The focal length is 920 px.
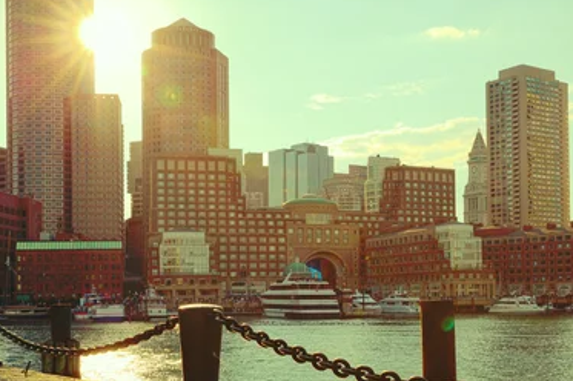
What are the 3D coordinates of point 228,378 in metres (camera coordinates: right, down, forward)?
(-2.99, 9.67, 47.08)

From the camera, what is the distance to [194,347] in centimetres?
1190

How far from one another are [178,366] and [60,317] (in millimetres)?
35851

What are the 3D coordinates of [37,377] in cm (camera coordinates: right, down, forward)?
(-486, 365, 1805)

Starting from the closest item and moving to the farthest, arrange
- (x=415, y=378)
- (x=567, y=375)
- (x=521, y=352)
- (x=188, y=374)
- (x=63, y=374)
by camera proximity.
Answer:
(x=415, y=378) < (x=188, y=374) < (x=63, y=374) < (x=567, y=375) < (x=521, y=352)

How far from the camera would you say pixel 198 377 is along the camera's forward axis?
11.8 metres

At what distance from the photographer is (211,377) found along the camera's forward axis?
1181 centimetres

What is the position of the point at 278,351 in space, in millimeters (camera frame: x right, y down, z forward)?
(-99, 2096, 11951)

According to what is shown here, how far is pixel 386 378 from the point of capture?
10.1 metres

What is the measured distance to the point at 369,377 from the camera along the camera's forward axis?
10.3 m

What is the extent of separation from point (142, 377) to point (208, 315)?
38.0 metres

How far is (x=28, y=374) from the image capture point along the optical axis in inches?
732

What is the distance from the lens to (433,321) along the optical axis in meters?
10.7

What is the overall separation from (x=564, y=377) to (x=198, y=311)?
128ft

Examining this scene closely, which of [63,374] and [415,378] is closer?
[415,378]

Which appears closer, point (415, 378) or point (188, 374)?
point (415, 378)

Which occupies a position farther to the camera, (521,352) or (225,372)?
(521,352)

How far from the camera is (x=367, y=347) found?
242 feet

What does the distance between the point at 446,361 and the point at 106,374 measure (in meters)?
43.1

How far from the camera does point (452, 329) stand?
10454 millimetres

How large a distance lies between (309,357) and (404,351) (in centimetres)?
5842

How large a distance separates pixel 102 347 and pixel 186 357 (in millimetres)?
5658

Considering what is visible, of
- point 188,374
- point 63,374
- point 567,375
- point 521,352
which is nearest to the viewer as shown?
point 188,374
